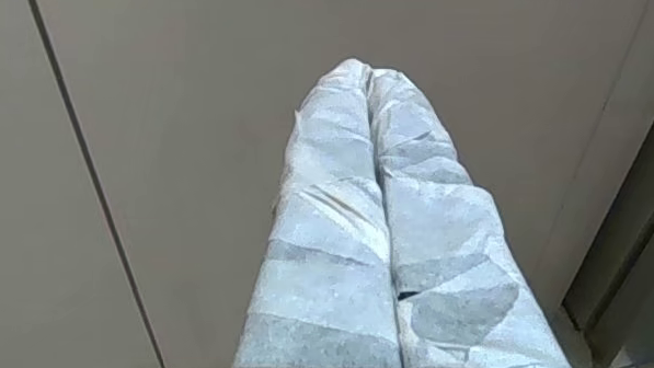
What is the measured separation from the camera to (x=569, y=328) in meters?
0.959

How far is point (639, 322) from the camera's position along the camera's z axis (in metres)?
0.846

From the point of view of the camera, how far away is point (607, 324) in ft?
2.953

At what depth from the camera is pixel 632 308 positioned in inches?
32.92

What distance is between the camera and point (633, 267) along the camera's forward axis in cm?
81.7
